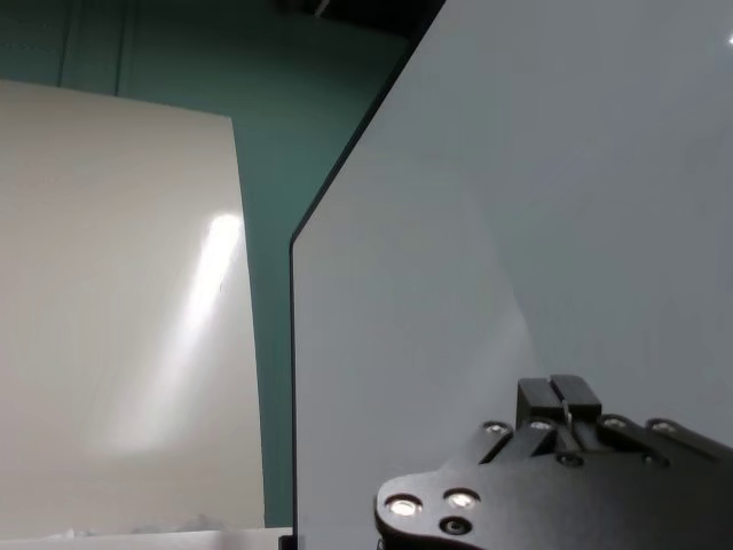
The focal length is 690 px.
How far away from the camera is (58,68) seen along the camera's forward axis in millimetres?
1691

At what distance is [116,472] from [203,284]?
0.419m

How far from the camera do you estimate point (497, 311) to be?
456mm

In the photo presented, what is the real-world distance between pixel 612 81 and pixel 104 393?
106.3 centimetres

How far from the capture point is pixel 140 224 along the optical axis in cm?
145.8

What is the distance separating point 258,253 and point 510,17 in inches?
50.69

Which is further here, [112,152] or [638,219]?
[112,152]

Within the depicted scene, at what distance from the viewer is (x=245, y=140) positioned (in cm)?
183.1

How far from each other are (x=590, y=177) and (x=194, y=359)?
1.047 m

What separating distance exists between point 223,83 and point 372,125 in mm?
1286

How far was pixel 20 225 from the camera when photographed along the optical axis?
4.423 ft

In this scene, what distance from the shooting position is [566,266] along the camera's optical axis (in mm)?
396

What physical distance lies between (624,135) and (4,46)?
5.611ft

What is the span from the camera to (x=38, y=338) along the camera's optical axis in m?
1.221

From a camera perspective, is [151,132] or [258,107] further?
[258,107]

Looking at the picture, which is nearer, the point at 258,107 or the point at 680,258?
the point at 680,258

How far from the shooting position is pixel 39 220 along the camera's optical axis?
4.498 ft

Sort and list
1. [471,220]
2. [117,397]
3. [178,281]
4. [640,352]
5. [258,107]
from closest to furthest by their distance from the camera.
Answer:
1. [640,352]
2. [471,220]
3. [117,397]
4. [178,281]
5. [258,107]

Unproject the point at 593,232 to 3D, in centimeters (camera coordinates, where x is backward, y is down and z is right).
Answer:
(-37.8, -2.9, 11.8)

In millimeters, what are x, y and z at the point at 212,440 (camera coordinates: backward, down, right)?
(-1222, 274, -289)

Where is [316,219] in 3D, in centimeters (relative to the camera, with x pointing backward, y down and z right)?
(-86.6, -8.2, -7.6)

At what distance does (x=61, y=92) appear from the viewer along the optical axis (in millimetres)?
1608

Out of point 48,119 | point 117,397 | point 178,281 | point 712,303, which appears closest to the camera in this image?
point 712,303
